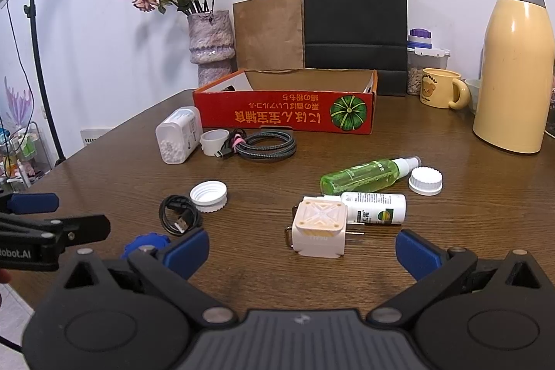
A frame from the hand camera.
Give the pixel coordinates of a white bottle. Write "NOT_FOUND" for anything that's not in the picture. (x=373, y=208)
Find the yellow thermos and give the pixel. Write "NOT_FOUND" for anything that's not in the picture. (x=516, y=58)
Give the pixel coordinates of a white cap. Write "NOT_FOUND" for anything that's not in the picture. (x=425, y=180)
